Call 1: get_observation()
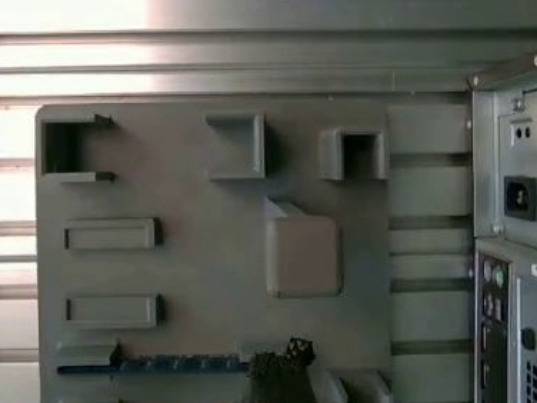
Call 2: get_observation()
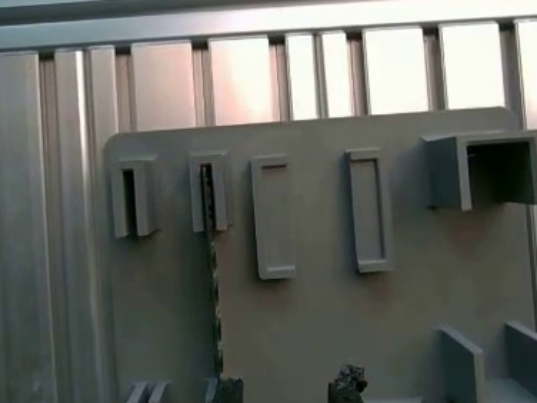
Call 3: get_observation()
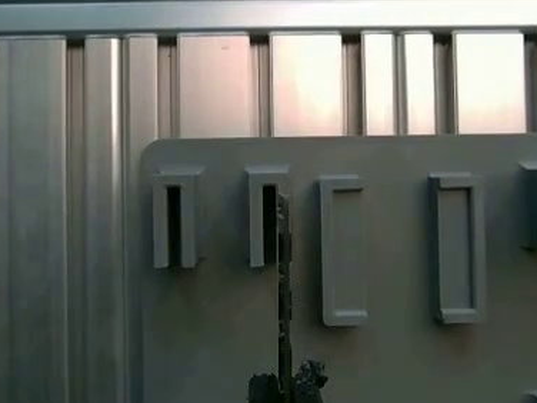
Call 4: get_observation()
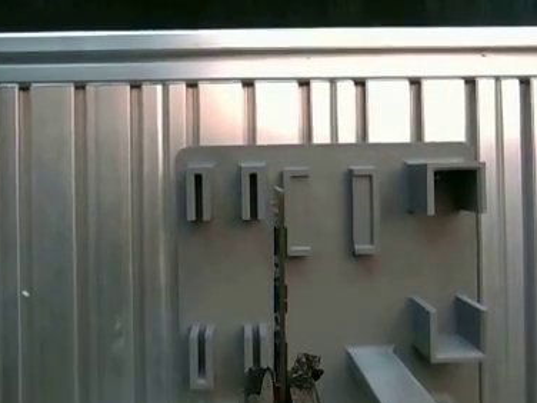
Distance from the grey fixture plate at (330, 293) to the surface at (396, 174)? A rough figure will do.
9 cm
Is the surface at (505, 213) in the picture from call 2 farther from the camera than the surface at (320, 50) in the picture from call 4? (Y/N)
N
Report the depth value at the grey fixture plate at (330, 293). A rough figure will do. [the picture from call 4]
40 cm
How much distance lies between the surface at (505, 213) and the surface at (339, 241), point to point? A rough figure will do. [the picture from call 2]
9 cm
